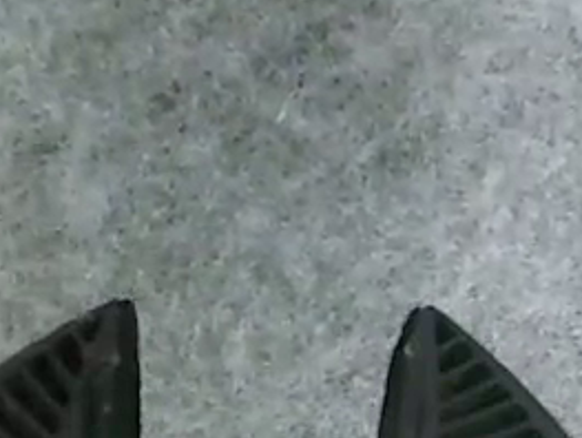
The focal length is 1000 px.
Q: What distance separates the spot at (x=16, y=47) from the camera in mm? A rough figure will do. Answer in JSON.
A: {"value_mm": 176}
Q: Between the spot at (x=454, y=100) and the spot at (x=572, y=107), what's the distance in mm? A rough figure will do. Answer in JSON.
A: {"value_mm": 22}
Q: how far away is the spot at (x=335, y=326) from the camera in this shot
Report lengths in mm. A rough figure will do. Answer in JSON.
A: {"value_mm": 188}
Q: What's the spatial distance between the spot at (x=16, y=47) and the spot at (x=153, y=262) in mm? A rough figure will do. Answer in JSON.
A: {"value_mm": 46}
